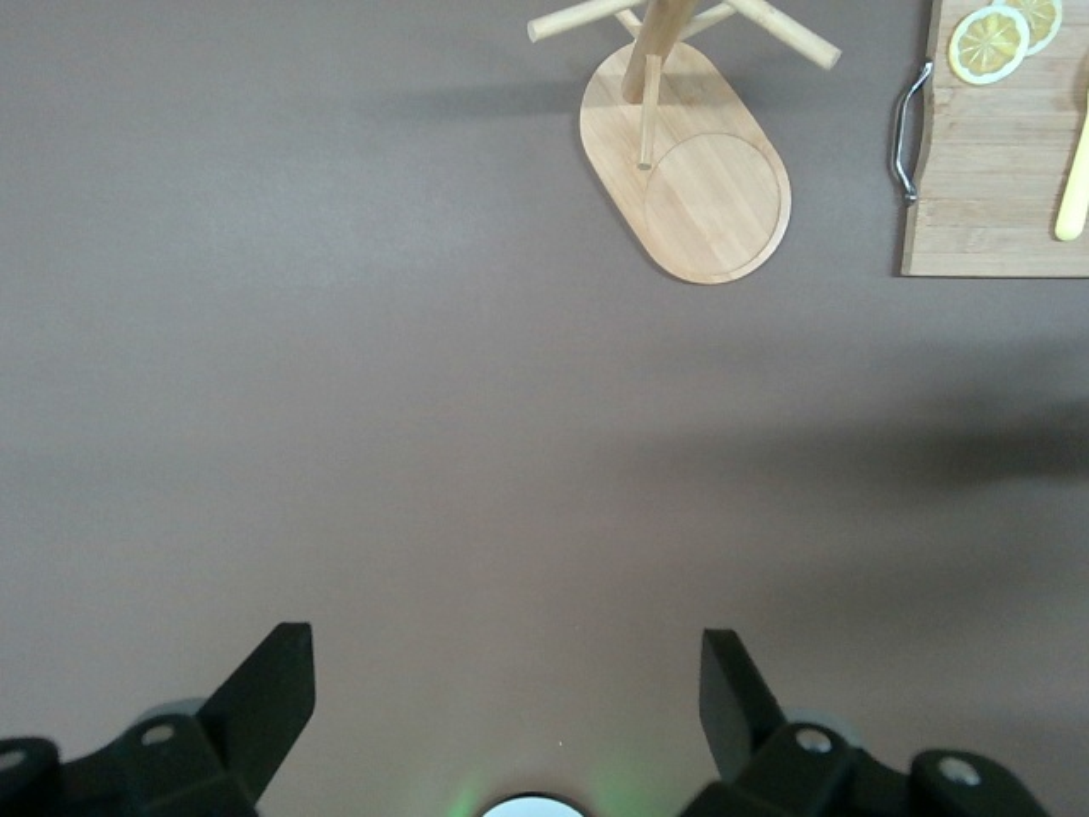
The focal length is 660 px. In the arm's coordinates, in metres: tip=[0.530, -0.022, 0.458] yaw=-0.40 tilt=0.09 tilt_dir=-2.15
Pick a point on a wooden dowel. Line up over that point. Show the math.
Wooden dowel: pixel (553, 26)
Going straight down, the gripper lands at: (546, 396)
Offset right in the image: about 0.013 m
Offset up in the image: about 0.224 m
Image right, in the arm's axes = (cos(yaw), sin(yaw)) = (cos(-0.40), sin(-0.40)) = (0.921, -0.389)
Image up, in the arm's axes = (-sin(yaw), cos(yaw)) = (0.389, 0.921)
Move = offset right * image right + offset up * image up = 0.013 * (0.921, -0.389) + 0.224 * (0.389, 0.921) = (0.099, 0.201) m
Target = tip + move = (0.530, -0.022) + (0.099, 0.201) = (0.629, 0.179) m
Length of the move = sqrt(0.099^2 + 0.201^2) = 0.224 m
Already lined up (within 0.02 m)? 0.224 >= 0.02, so no
